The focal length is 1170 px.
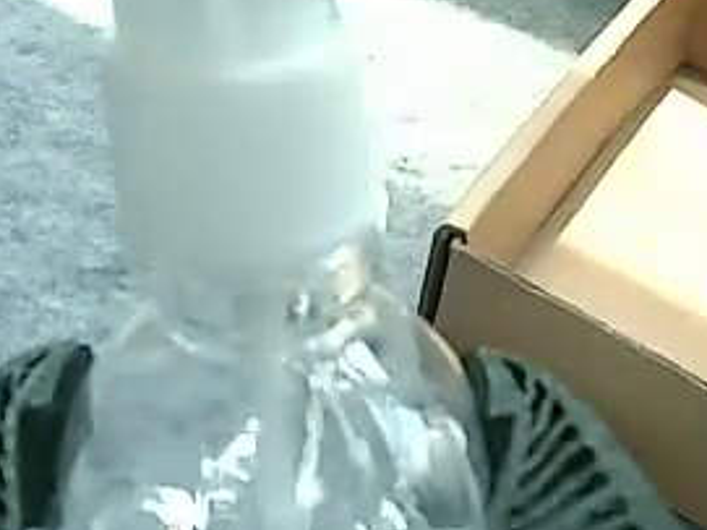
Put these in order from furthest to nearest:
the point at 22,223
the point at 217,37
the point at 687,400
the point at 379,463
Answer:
the point at 22,223 → the point at 687,400 → the point at 379,463 → the point at 217,37

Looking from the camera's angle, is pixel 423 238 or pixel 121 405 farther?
pixel 423 238

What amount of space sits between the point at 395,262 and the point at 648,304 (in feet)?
0.197

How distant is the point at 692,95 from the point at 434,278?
0.137 m

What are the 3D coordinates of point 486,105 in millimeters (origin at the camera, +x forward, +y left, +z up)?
(330, -38, 45)

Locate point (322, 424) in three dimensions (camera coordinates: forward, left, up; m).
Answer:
(0.112, 0.003, -0.015)

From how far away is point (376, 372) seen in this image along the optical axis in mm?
113

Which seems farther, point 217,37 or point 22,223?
point 22,223

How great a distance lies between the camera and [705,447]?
0.223 metres

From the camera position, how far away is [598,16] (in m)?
0.367

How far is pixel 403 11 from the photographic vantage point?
1.177 ft

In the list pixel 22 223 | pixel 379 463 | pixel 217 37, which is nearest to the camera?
pixel 217 37

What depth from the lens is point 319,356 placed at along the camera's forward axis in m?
0.111

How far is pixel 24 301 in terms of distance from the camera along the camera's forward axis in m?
0.264

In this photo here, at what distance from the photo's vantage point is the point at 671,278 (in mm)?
288

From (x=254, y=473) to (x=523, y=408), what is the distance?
2.6 centimetres

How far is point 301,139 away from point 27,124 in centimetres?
22.6

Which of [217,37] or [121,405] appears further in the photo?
[121,405]

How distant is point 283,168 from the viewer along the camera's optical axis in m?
0.097

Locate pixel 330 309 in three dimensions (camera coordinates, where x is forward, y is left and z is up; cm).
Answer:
(10.8, 0.2, -0.4)

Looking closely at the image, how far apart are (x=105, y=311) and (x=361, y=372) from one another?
162 mm

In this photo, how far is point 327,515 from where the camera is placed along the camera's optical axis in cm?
11.3
